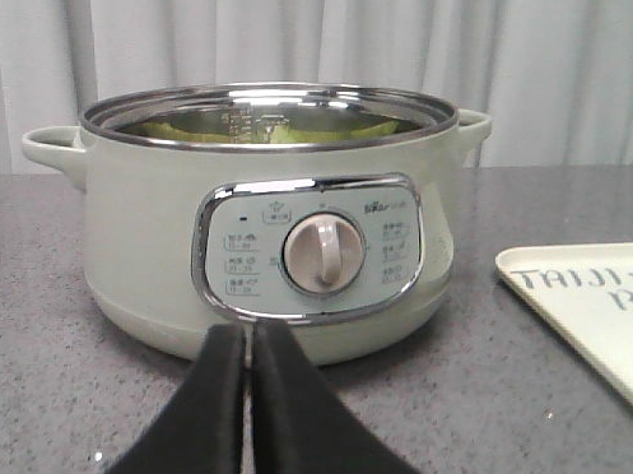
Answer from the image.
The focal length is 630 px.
Tool tip moves 15 centimetres along its heading. Still short of the tray afterwards? Yep.
What's the lateral misalignment of the tray relative to the jaws, in cm? Count right as positive. +25.2
